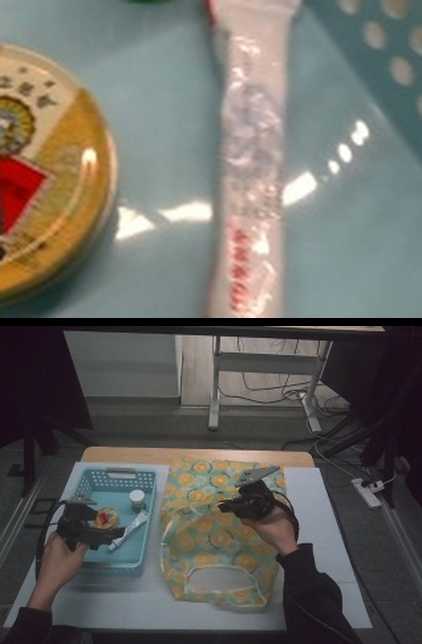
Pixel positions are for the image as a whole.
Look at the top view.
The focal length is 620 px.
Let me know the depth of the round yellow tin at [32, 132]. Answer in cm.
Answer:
16.5 centimetres.
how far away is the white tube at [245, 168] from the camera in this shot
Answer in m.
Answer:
0.170 metres.
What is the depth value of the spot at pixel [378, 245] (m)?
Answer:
0.185 metres.
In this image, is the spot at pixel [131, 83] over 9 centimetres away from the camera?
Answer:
Yes.
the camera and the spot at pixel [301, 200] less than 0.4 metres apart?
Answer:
Yes.
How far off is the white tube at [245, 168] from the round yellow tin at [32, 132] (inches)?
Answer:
2.2 inches.
